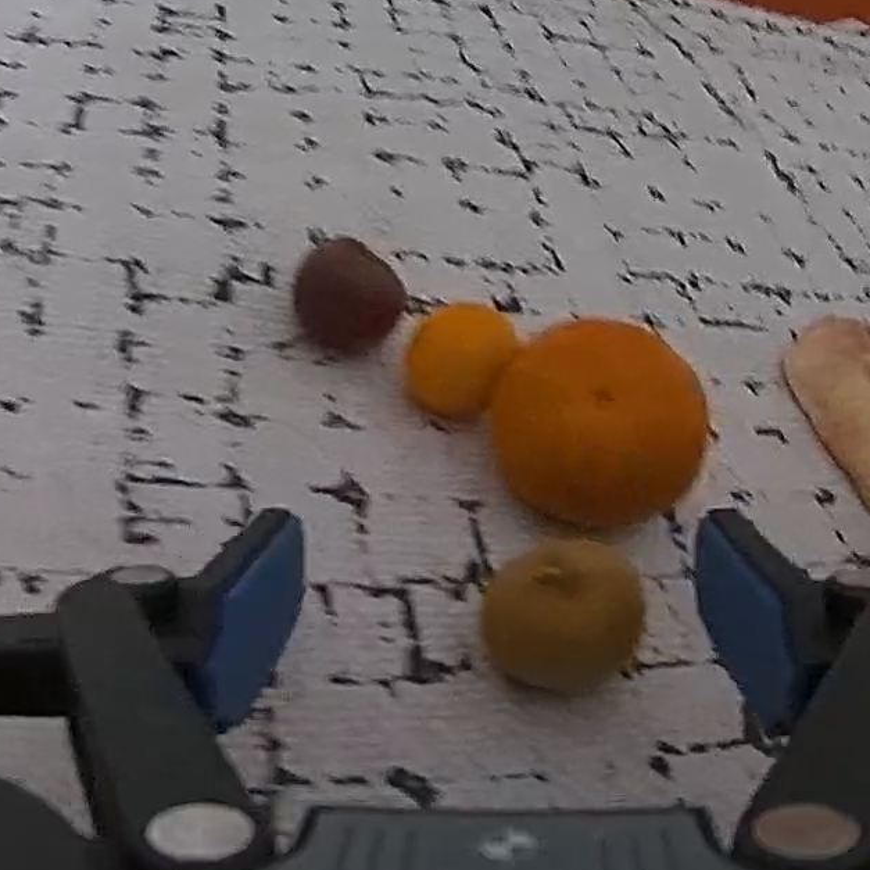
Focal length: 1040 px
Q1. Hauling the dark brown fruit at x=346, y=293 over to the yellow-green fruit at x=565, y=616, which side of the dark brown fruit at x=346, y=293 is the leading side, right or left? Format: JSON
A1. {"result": "right"}

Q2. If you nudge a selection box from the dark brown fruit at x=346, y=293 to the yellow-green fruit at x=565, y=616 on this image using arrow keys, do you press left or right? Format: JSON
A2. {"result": "right"}

